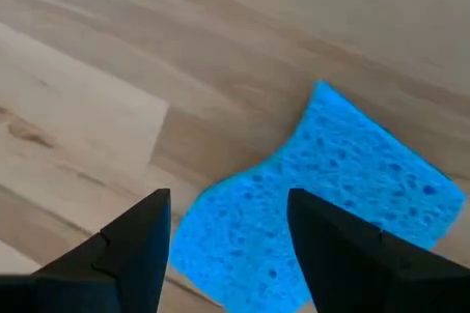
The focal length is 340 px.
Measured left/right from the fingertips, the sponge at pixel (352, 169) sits 4.8 centimeters to the right.
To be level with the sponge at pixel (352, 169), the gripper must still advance 2.3 centimeters.
